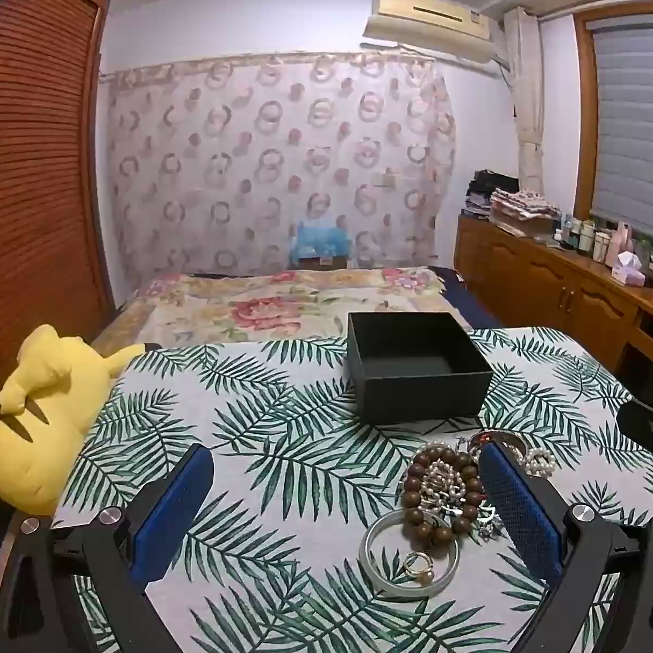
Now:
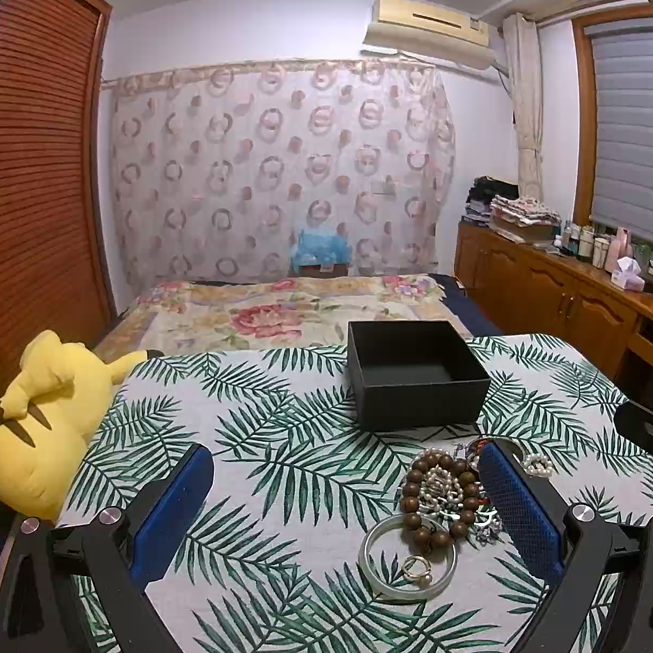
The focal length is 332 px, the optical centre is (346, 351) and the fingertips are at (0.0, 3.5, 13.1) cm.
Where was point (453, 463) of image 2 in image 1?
[455, 456]
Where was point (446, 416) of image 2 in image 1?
[448, 409]
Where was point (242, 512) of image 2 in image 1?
[240, 508]
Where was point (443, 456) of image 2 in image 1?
[445, 449]
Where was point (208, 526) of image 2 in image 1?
[206, 522]
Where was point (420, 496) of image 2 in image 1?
[422, 490]
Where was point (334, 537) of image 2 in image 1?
[334, 532]
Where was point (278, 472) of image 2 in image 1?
[277, 466]
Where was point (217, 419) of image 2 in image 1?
[215, 412]
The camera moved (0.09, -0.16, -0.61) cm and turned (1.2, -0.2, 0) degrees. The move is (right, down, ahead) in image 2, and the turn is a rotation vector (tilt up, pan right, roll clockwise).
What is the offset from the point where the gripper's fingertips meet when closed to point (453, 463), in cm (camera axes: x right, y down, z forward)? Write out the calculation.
Same point in image 1: (455, 456)
Lens distortion: small
Corrected for the turn = (455, 456) rotated by (-1.2, 0.2, 0) degrees = (457, 464)
Parallax in x = 457 - 453 = 4 px, too small to triangulate
Depth: about 26.8 cm
Right of the camera: about 9.4 cm
Down from the camera: about 9.7 cm
From the fingertips = (right, down, depth) - fingertips = (9.4, 9.7, 26.8) - (0.0, 3.5, 13.1) = (9.4, 6.2, 13.7) cm
If I closed now, would that point be between the fingertips? no
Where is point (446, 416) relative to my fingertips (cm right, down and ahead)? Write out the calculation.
Same point in image 1: (448, 409)
Lens distortion: small
Corrected for the turn = (448, 409) rotated by (-1.2, 0.2, 0) degrees = (450, 416)
Parallax in x = 450 - 446 = 4 px, too small to triangulate
Depth: about 31.8 cm
Right of the camera: about 10.0 cm
Down from the camera: about 6.5 cm
From the fingertips = (right, down, depth) - fingertips = (10.0, 6.5, 31.8) - (0.0, 3.5, 13.1) = (10.0, 3.0, 18.7) cm
If I closed now, would that point be between the fingertips? no
